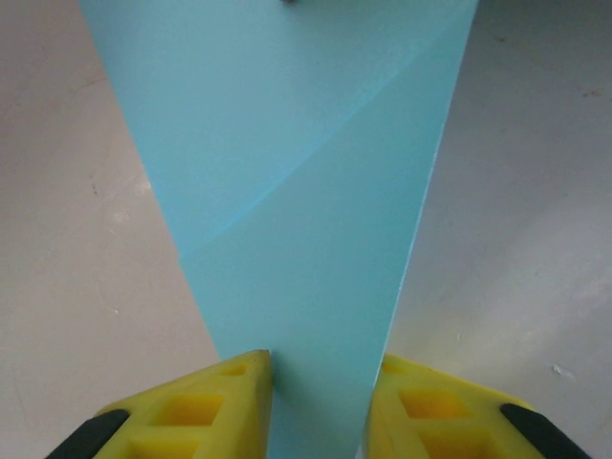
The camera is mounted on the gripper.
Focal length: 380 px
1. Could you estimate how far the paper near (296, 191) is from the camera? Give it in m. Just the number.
0.105
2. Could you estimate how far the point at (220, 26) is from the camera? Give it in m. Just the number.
0.108
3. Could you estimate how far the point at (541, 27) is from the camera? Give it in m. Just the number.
0.093
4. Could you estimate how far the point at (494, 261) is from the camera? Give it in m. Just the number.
0.096
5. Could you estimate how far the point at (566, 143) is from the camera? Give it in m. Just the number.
0.092
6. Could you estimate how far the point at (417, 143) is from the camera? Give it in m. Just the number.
0.098
